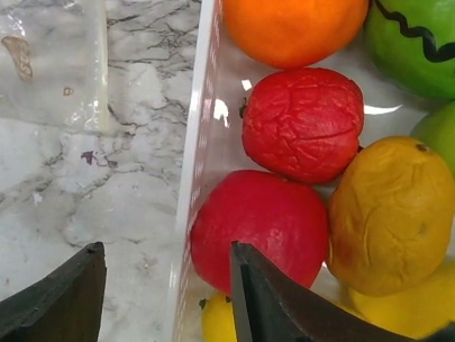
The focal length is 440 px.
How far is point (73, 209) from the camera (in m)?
0.300
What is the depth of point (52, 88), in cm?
29.1
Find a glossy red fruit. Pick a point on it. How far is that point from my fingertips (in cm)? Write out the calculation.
Where the fingertips would meet: at (169, 255), depth ~ 14.9 cm
Glossy red fruit: at (303, 115), depth ~ 22.3 cm
Ahead = object depth - fingertip depth = 22.3 - 14.9 = 7.4 cm
Right of the fingertips ~ 6.5 cm
Down from the fingertips ~ -6.1 cm
Total distance = sqrt(ahead**2 + right**2 + down**2) = sqrt(7.4**2 + 6.5**2 + (-6.1)**2) = 11.6 cm
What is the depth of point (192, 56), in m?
0.284
